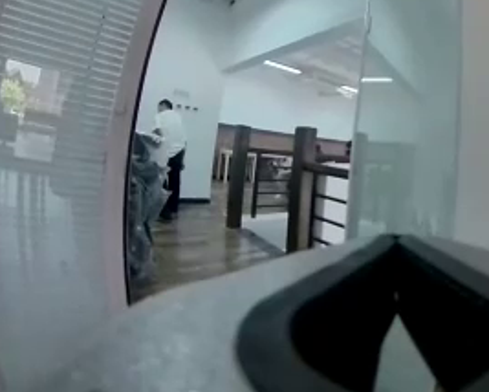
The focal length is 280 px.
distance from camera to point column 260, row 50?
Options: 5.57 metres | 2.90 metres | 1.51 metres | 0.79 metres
2.90 metres
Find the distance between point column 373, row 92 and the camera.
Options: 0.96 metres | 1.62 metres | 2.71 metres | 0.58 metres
0.96 metres
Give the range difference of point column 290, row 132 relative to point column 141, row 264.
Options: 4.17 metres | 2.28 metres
2.28 metres
